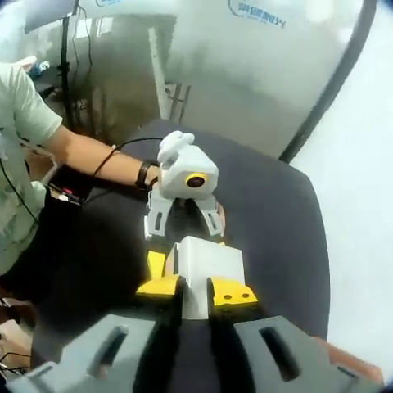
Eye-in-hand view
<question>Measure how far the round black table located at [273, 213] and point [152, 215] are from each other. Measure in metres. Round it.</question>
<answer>0.36 m</answer>
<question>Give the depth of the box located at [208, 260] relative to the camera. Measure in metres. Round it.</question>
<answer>0.15 m</answer>
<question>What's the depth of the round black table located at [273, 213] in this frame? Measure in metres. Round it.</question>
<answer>0.45 m</answer>
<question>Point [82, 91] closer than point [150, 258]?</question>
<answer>no</answer>
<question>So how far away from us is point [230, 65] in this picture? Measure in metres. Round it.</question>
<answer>0.59 m</answer>
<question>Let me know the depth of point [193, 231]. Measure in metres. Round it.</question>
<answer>0.25 m</answer>
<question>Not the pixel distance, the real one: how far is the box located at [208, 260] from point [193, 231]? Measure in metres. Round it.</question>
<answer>0.11 m</answer>
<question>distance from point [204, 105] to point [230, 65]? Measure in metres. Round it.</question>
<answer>0.25 m</answer>
